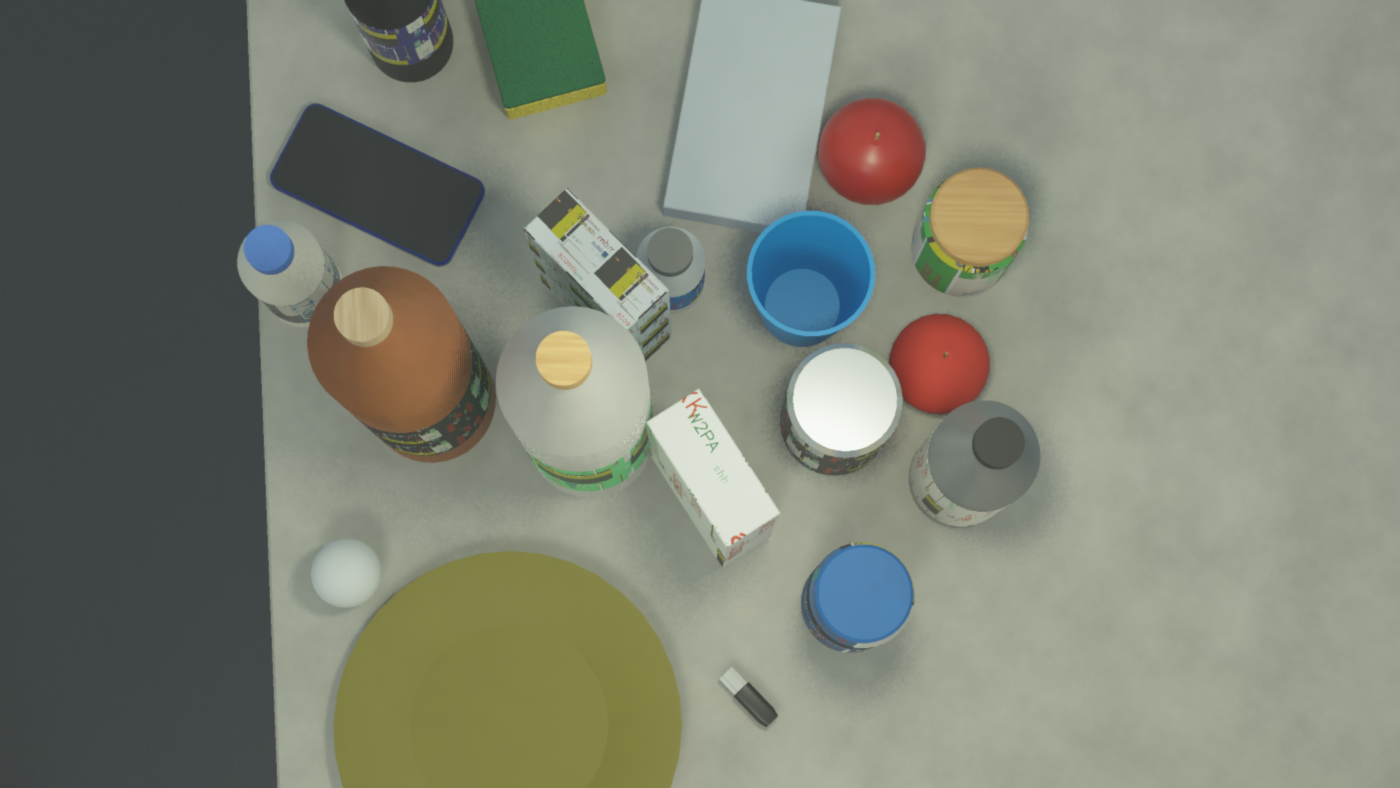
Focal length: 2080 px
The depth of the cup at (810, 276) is 1.4 m.
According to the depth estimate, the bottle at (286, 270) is 1.3 m from the camera.
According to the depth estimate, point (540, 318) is 1.2 m from the camera.
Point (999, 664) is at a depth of 1.4 m.
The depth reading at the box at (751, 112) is 1.4 m.
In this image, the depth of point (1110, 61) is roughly 1.5 m.
